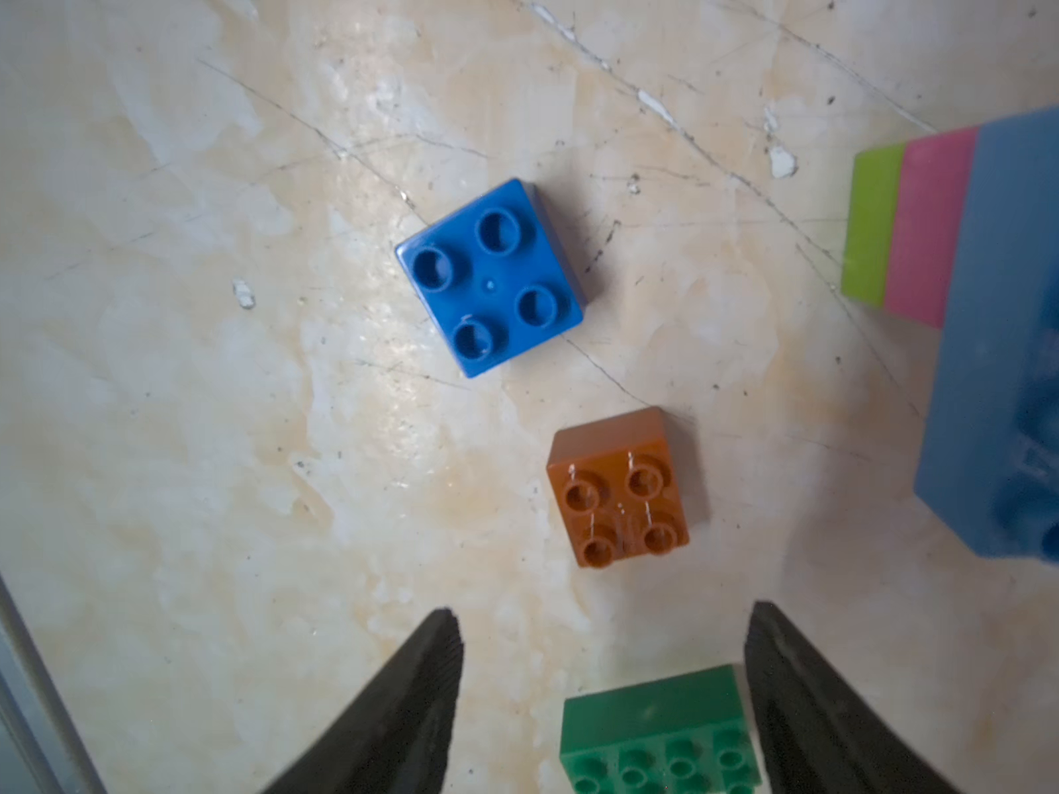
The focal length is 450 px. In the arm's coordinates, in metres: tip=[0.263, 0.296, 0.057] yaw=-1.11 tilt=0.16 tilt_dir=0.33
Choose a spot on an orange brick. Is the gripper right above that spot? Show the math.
Orange brick: at (619, 487)
Spot straight below the gripper: (596, 560)
Gap right in the picture ~ 0.006 m
Gap up in the picture ~ 0.019 m
Picture right, in the arm's axes = (cos(yaw), sin(yaw)) = (cos(-1.11), sin(-1.11)) = (0.445, -0.896)
Picture up, in the arm's axes = (-sin(yaw), cos(yaw)) = (0.896, 0.445)
Move = gap right * picture right + gap up * picture up = 0.006 * (0.445, -0.896) + 0.019 * (0.896, 0.445) = (0.020, 0.003) m
New position = tip + move = (0.263, 0.296) + (0.020, 0.003) = (0.283, 0.299) m
Length of the move = sqrt(0.020**2 + 0.003**2) = 0.02022 m
Lined up (within 0.02 m)? 0.02022 >= 0.02, so no
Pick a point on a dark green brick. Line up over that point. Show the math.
Dark green brick: at (659, 734)
Spot straight below the gripper: (596, 560)
Gap right in the picture ~ 0.021 m
Gap up in the picture ~ -0.067 m
Picture right, in the arm's axes = (cos(yaw), sin(yaw)) = (cos(-1.11), sin(-1.11)) = (0.445, -0.896)
Picture up, in the arm's axes = (-sin(yaw), cos(yaw)) = (0.896, 0.445)
Move = gap right * picture right + gap up * picture up = 0.021 * (0.445, -0.896) + (-0.067) * (0.896, 0.445) = (-0.051, -0.049) m
New position = tip + move = (0.263, 0.296) + (-0.051, -0.049) = (0.212, 0.247) m
Length of the move = sqrt((-0.051)**2 + (-0.049)**2) = 0.071 m
Already lined up (within 0.02 m)? 0.071 >= 0.02, so no
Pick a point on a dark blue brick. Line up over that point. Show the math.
Dark blue brick: at (490, 280)
Spot straight below the gripper: (596, 560)
Gap right in the picture ~ -0.024 m
Gap up in the picture ~ 0.069 m
Picture right, in the arm's axes = (cos(yaw), sin(yaw)) = (cos(-1.11), sin(-1.11)) = (0.445, -0.896)
Picture up, in the arm's axes = (-sin(yaw), cos(yaw)) = (0.896, 0.445)
Move = gap right * picture right + gap up * picture up = -0.024 * (0.445, -0.896) + 0.069 * (0.896, 0.445) = (0.051, 0.052) m
New position = tip + move = (0.263, 0.296) + (0.051, 0.052) = (0.314, 0.348) m
Length of the move = sqrt(0.051**2 + 0.052**2) = 0.073 m
Already lined up (within 0.02 m)? 0.073 >= 0.02, so no
